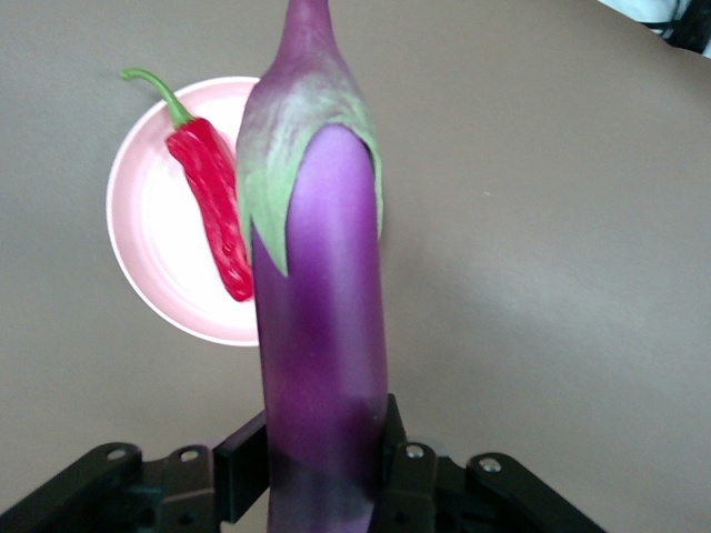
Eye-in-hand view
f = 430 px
Prompt: What's the distance to the chili at x=217, y=204 from the camera position, in cm?
Response: ~30.8 cm

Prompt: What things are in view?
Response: I can see an eggplant, a red chili pepper, a pink plate and a black gripper.

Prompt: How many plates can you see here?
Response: Just one plate.

Prompt: between the pink plate at x=157, y=268 and the point at x=693, y=261 which is further from camera
Response: The point at x=693, y=261

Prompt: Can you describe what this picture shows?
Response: A black gripper holds a purple vegetable above a plain grayish surface, with a red pepper resting on a pink plate behind it.

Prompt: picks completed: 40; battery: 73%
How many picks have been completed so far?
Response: So far, 40 picks have been completed.

Prompt: I'd like the distance from the camera to the eggplant at x=317, y=334. (in cm)
Response: ~10.6 cm

